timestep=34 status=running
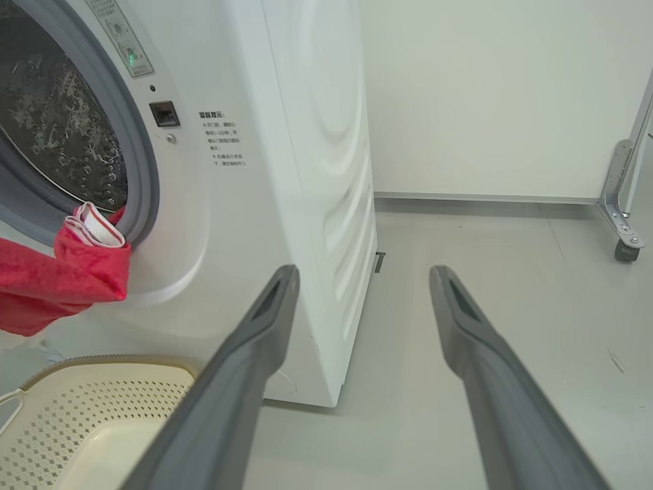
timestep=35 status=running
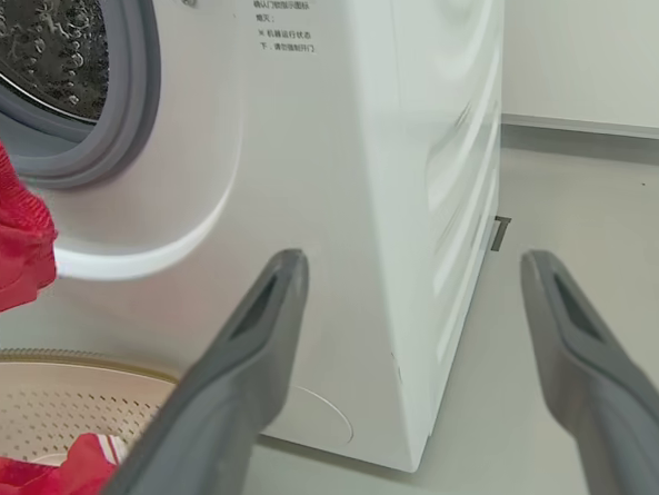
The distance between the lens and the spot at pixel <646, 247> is 74.5 centimeters.
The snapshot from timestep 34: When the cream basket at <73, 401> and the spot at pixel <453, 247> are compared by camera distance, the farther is the spot at pixel <453, 247>.
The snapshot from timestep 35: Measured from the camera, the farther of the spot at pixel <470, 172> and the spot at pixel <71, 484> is the spot at pixel <470, 172>.
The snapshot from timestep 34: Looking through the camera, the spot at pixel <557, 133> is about 77.6 centimeters away.
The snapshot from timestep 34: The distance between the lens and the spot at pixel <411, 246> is 91.0 centimeters.
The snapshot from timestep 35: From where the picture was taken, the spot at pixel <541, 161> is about 97.0 centimeters away.
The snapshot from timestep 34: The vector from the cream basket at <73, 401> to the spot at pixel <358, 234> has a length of 56.8 centimeters.
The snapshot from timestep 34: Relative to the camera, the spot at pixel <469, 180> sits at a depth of 89.8 centimeters.
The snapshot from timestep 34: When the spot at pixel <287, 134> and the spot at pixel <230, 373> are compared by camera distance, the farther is the spot at pixel <287, 134>.
